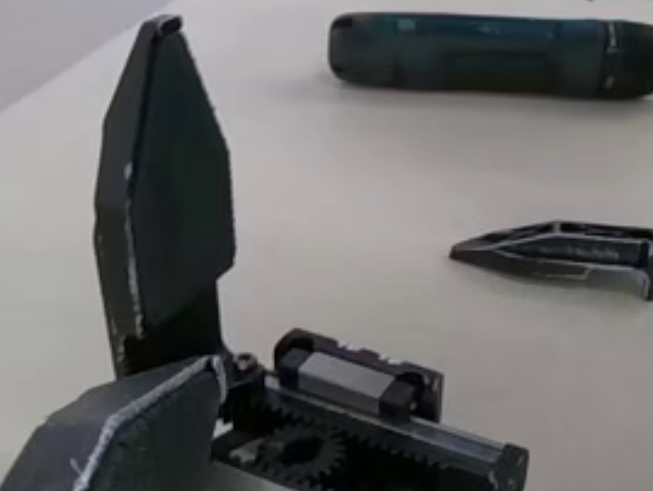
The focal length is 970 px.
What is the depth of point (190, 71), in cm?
15.3
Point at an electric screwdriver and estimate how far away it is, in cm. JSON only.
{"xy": [406, 52], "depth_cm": 47.2}
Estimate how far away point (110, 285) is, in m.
0.155
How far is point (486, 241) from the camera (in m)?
0.353
